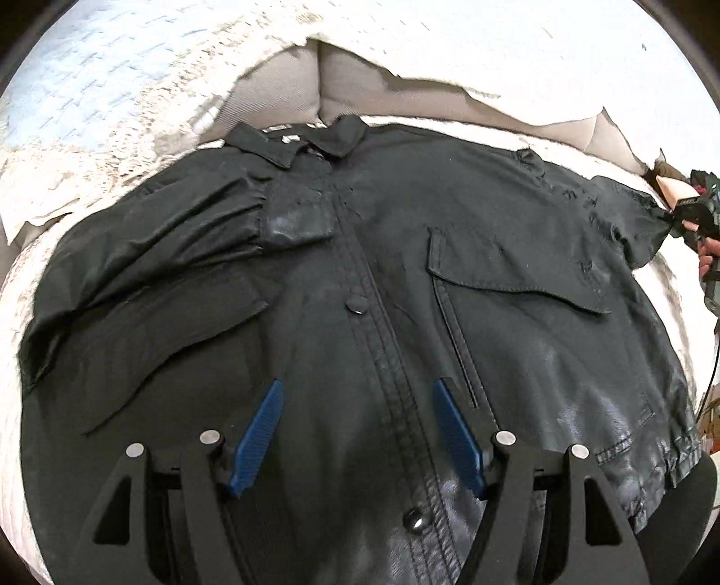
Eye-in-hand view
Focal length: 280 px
nearer item, the surface at (481,484) vs the large black leather-look jacket seen at (405,279): The surface at (481,484)
nearer item, the surface at (443,178) vs the surface at (302,83): The surface at (443,178)
nearer item, the surface at (420,457) vs the surface at (249,445): The surface at (249,445)
distance between the large black leather-look jacket seen at (405,279) and the surface at (443,178): 16.1 centimeters
the surface at (401,376) observed depth: 13.8 centimeters
lens-to-surface at (141,399) distance: 11.9 centimeters
